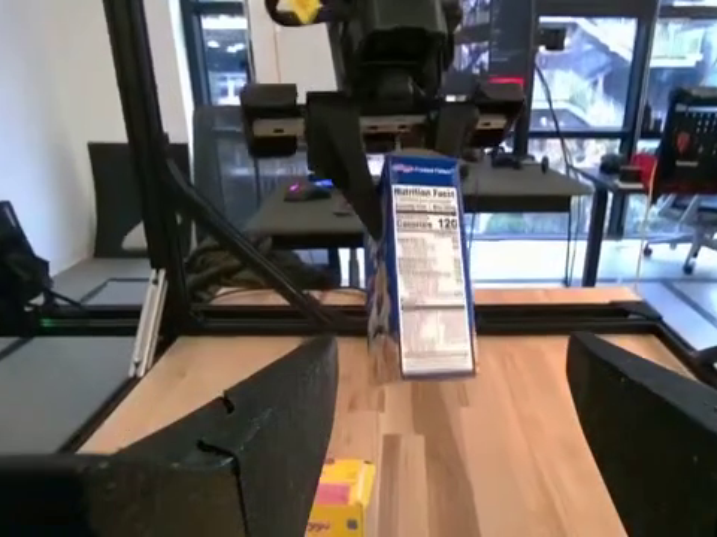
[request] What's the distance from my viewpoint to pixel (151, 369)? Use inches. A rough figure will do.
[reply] I'd say 27 inches.
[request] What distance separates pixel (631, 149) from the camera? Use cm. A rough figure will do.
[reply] The depth is 347 centimetres.
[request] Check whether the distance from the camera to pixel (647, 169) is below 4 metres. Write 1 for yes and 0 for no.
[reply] 1
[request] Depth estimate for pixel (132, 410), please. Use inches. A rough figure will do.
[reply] It's roughly 24 inches from the lens.
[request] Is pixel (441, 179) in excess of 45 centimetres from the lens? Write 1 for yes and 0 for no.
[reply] 0
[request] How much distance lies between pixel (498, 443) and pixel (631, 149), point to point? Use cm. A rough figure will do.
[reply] My estimate is 370 centimetres.
